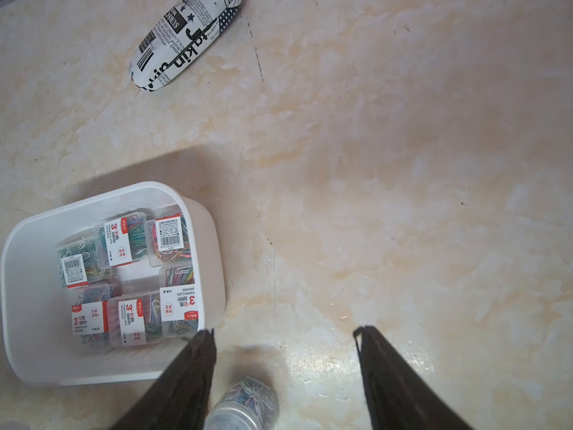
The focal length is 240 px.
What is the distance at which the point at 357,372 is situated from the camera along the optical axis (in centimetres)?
23.7

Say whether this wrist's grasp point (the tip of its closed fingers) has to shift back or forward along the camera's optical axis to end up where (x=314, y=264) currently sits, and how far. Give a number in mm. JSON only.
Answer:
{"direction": "forward", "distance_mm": 156}

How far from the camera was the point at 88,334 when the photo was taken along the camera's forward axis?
11.07 inches

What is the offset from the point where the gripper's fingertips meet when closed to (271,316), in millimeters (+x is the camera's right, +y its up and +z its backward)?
(-16, -52, -163)

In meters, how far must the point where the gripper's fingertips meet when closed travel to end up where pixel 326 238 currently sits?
0.163

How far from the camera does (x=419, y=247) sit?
0.759 feet

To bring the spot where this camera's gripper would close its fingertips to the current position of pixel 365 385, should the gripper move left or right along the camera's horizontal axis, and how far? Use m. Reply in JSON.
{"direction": "right", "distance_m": 0.030}

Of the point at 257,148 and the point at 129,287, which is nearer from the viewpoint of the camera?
the point at 257,148

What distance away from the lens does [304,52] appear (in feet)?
0.882

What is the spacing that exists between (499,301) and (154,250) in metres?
0.348

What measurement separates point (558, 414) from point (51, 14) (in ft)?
2.468

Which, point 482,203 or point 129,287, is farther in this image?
point 129,287

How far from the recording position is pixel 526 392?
0.678 ft

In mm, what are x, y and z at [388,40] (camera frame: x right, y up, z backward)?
(106, 169, -249)

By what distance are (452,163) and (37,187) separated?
1.773 feet

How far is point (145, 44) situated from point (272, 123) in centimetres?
17.4

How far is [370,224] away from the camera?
24.2 centimetres

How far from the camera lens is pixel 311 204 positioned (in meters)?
0.257

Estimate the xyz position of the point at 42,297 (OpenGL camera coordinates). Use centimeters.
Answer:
(-30.4, -9.6, -29.6)

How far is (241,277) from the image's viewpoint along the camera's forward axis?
0.269 m

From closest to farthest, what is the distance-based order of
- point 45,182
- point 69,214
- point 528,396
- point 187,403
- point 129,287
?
1. point 187,403
2. point 528,396
3. point 69,214
4. point 129,287
5. point 45,182

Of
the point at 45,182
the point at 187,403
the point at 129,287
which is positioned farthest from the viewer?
the point at 45,182

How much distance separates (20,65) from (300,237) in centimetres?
51.4

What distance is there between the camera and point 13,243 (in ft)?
0.892

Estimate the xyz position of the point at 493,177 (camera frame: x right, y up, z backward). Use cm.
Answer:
(18.9, 3.1, -22.1)

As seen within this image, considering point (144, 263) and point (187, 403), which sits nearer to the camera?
point (187, 403)

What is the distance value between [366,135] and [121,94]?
0.327m
